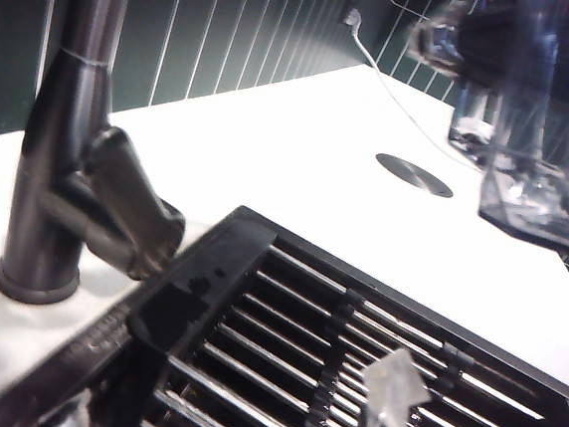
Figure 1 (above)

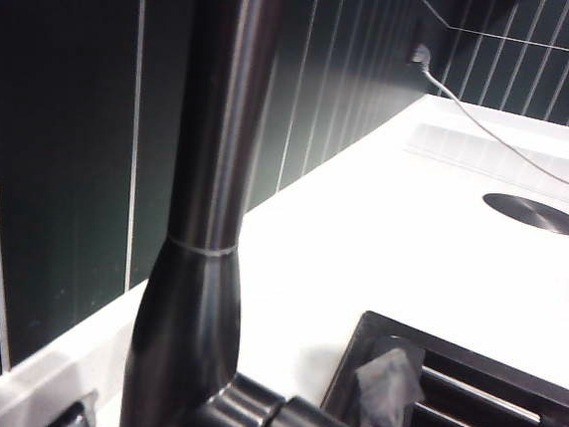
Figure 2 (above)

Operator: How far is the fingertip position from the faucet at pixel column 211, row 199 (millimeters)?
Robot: 62 millimetres
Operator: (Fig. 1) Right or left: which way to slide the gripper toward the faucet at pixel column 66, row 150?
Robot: left
